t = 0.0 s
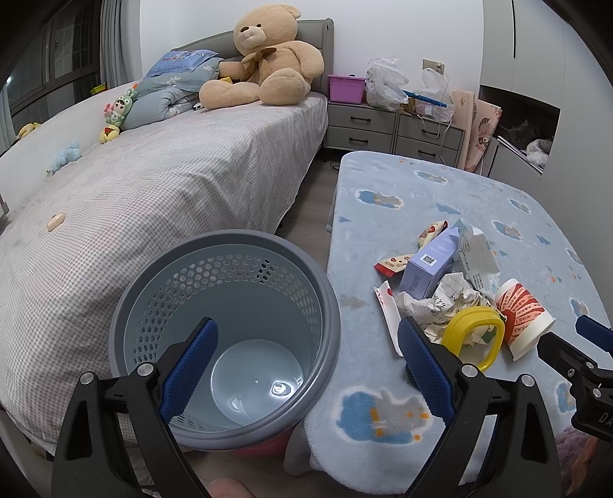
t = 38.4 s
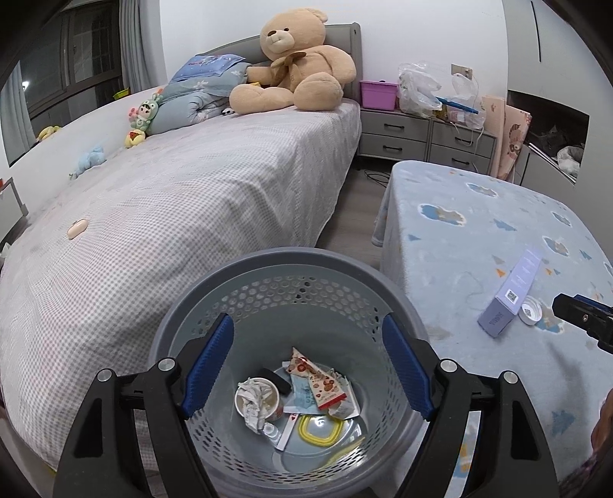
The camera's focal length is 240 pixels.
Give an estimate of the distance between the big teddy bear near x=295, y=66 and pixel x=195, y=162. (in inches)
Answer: 44.4
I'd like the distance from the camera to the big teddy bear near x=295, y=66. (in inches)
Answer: 40.5
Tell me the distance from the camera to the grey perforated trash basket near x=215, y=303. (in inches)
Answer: 10.5
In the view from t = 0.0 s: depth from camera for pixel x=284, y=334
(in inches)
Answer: 16.8
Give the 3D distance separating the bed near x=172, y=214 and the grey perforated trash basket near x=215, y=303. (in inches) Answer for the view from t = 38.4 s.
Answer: 5.4
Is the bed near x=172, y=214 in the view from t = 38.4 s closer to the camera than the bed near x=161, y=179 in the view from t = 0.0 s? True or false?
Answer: true
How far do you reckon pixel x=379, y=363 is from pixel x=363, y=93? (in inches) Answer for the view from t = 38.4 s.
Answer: 58.3
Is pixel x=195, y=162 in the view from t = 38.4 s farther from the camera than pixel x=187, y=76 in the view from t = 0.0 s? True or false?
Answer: false
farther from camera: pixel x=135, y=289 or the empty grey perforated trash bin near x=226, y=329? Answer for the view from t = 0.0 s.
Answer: empty grey perforated trash bin near x=226, y=329
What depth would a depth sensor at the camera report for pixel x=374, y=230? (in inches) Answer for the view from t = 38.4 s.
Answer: 26.7
